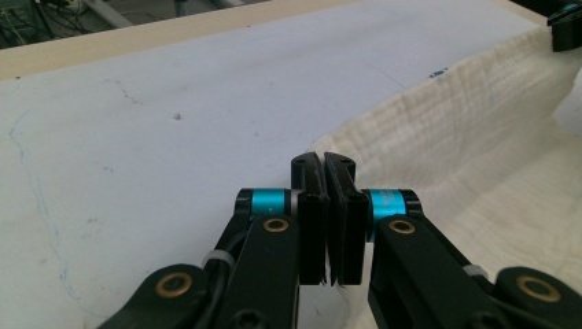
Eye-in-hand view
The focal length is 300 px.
Is the cloth at pixel (x=466, y=150) nearer than 40 centimeters to the camera or not?
Options: Yes | No
Answer: Yes
The spot at (x=297, y=233) — depth?
Options: 1.5 centimeters | 0.7 centimeters | 6.9 centimeters | 3.2 centimeters
Answer: 6.9 centimeters
Distance of the spot at (x=55, y=232) from the lens?
Options: 30.7 centimeters | 15.2 centimeters
Answer: 15.2 centimeters
From the camera's viewpoint, is the spot at (x=511, y=84) closer in than the spot at (x=415, y=100)?
Options: No | Yes
Answer: No
please estimate depth for the spot at (x=66, y=185)
Options: 8.0 centimeters | 76.2 centimeters | 16.9 centimeters | 35.9 centimeters
Answer: 16.9 centimeters
the spot at (x=505, y=165) further than 45 centimeters from cam
Options: No | Yes
Answer: No
